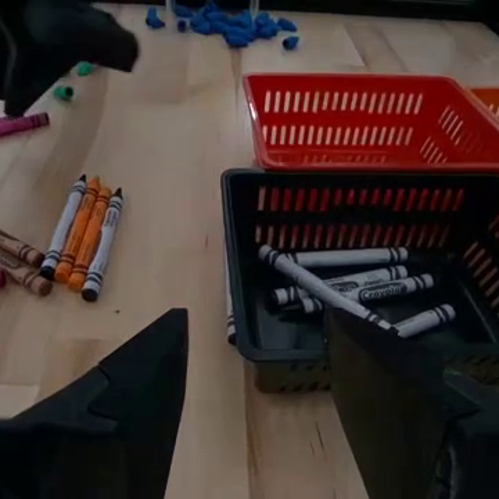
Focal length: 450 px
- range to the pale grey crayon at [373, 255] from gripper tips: 167 mm
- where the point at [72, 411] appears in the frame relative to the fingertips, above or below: below
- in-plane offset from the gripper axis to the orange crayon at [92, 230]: left 88 mm / down 23 mm
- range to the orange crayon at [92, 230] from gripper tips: 181 mm
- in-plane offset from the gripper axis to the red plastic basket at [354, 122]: right 85 mm / up 33 mm
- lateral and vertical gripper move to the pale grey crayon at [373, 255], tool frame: right 75 mm / down 34 mm
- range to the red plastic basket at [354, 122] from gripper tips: 265 mm
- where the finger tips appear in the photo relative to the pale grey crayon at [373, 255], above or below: below
